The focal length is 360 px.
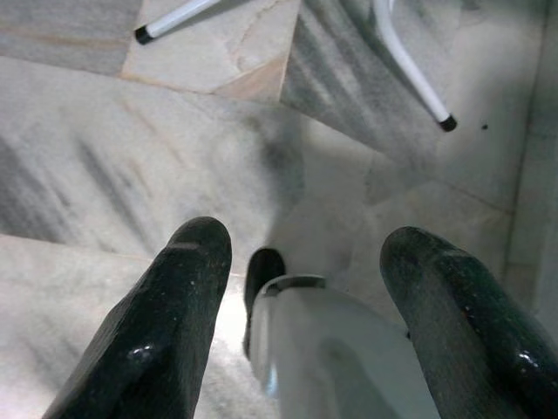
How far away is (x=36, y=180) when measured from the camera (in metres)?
0.62

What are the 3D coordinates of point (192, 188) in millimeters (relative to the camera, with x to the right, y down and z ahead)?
(-166, -33, 637)

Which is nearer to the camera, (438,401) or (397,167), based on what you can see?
(438,401)

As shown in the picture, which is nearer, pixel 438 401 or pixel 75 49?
pixel 438 401

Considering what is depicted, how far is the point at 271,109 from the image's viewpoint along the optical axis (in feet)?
2.16

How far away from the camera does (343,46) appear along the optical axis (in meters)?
0.68

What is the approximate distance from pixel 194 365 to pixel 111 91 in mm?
689

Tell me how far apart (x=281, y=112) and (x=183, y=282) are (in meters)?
0.62

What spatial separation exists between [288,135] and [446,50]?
361 mm

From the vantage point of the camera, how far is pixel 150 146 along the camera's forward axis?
638 mm

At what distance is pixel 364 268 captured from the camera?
652 millimetres

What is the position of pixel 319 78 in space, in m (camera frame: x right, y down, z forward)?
(0.064, -0.243, 0.673)

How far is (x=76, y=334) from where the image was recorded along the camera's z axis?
601 mm

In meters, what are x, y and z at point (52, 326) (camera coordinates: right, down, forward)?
(-0.393, 0.200, 0.599)

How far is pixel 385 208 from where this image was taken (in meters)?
0.66

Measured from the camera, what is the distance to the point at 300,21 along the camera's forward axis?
0.68 metres

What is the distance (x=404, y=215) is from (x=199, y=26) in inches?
20.40

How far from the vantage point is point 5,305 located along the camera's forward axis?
1.960ft

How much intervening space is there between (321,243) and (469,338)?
589 millimetres

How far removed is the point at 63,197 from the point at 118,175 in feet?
0.33
